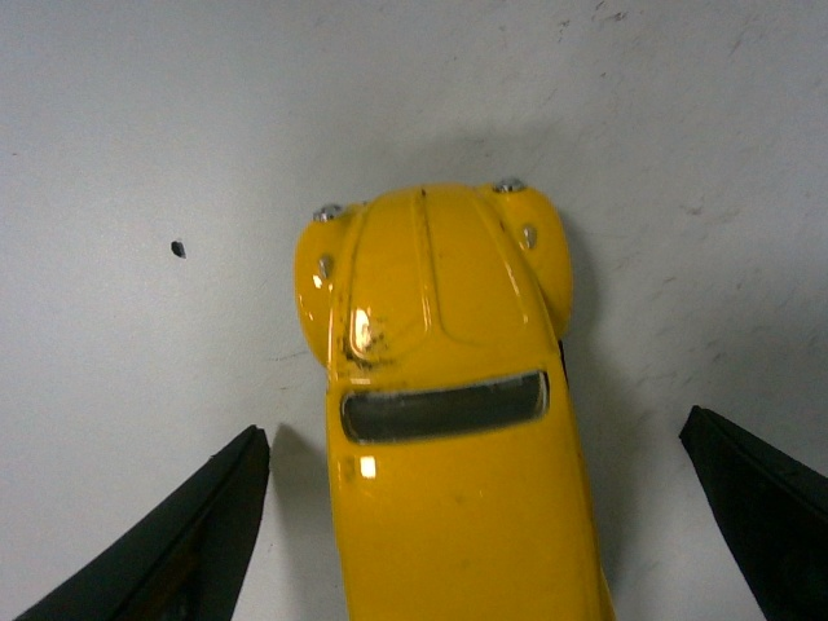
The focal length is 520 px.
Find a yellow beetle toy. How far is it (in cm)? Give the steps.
Location: (435, 287)
Edges: (326, 426), (567, 396)
Span in the image = √((567 - 326)² + (426 - 396)²) = 243 px
True span ≈ 3.6 cm
Distance from the camera = focal length × true span / span in the image = 520 × 3.6 / 243 = 7.7 cm
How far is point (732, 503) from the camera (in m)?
0.085
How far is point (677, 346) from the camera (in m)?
0.100
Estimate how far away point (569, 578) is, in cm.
7.2
